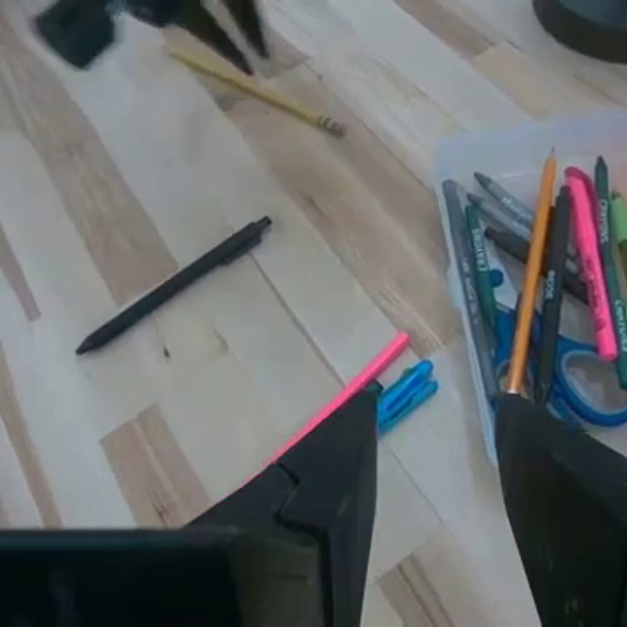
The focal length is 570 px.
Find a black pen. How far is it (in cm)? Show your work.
Location: (244, 241)
Edges: (75, 352), (271, 222)
Span in the image = √((271 - 75)² + (352 - 222)²) = 235 px
True span ≈ 14.6 cm
Depth = focal length · true span / span in the image = 570 · 14.6 / 235 = 35.4 cm
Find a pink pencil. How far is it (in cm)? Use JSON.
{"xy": [580, 185], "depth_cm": 35.2}
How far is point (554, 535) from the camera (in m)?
0.08
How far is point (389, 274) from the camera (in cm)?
35.6
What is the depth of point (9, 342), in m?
0.36
